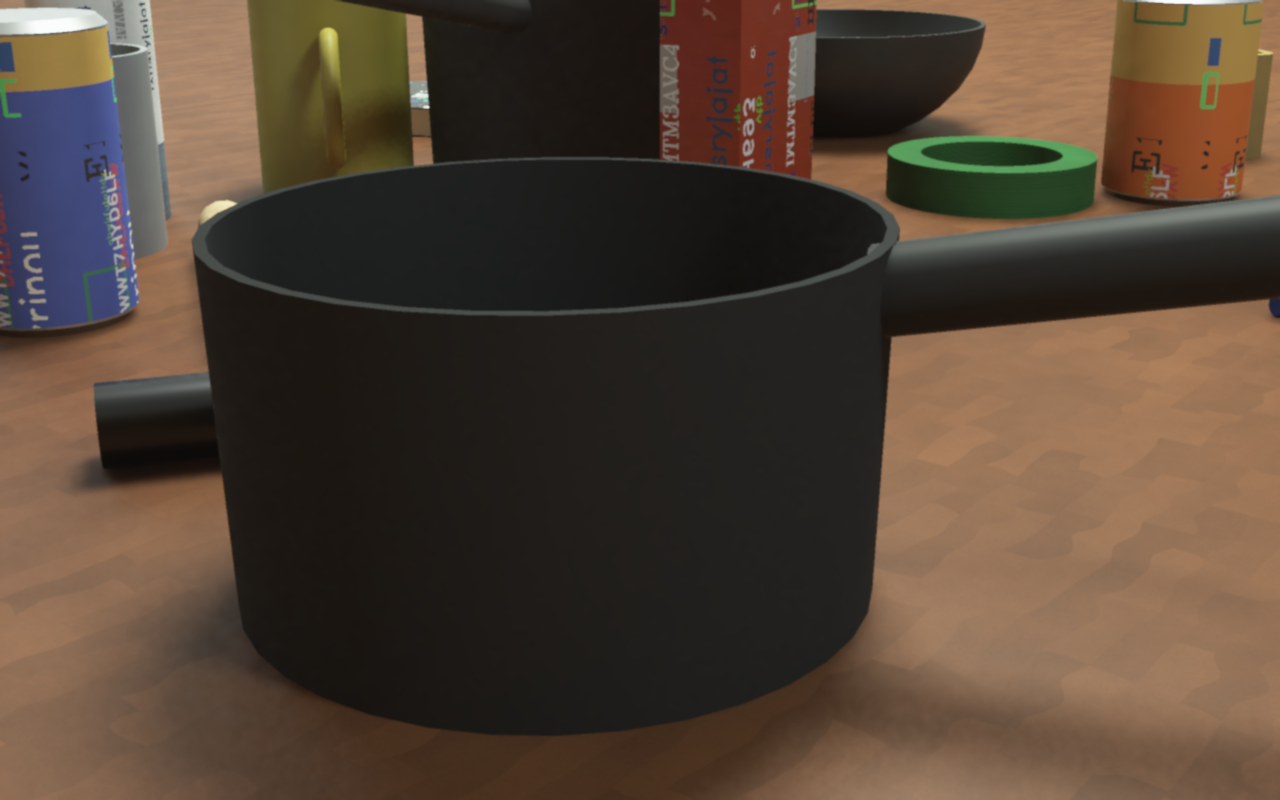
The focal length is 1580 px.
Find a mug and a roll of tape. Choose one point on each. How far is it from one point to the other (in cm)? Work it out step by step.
Mug: at (329, 89), depth: about 81.3 cm
Roll of tape: at (991, 184), depth: about 81.5 cm
Gap in the image plane: about 34.4 cm
Depth gap = 81.5 - 81.3 = 0.2 cm
Total distance = sqrt(gap in the image plane^2 + depth gap^2) = sqrt(34.4^2 + 0.2^2) = 34.4 cm
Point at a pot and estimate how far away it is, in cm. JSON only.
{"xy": [602, 437], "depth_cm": 31.9}
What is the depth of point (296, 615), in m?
0.356
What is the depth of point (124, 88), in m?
0.726
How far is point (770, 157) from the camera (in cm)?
74.9
